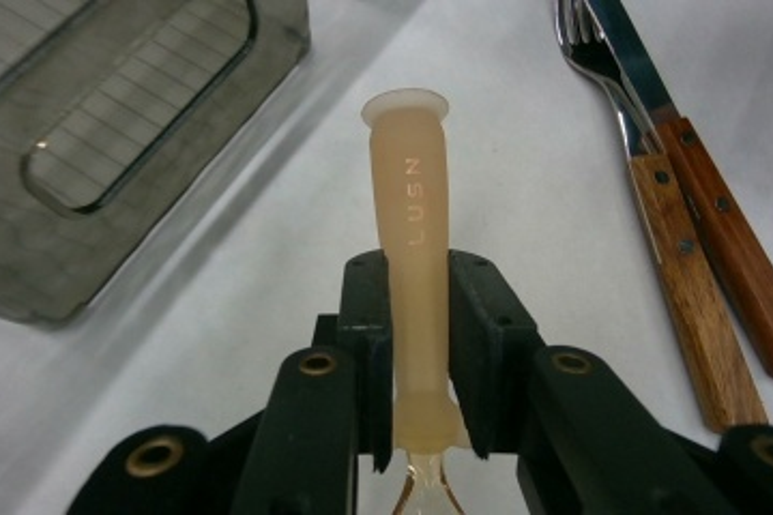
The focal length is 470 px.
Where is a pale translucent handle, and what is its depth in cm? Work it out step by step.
Location: (404, 112)
Opposite edges: (403, 90), (421, 452)
Size in the image = sqrt((421 - 403)**2 + (452 - 90)**2) = 362 px
Physical size ~ 7.1 cm
Depth = focal length * physical size / size in the image = 470 * 7.1 / 362 = 9.2 cm
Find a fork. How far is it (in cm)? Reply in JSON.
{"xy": [726, 393], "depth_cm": 14.5}
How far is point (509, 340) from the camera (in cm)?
7.0
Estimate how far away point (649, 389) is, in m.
0.155
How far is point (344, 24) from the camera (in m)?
0.204
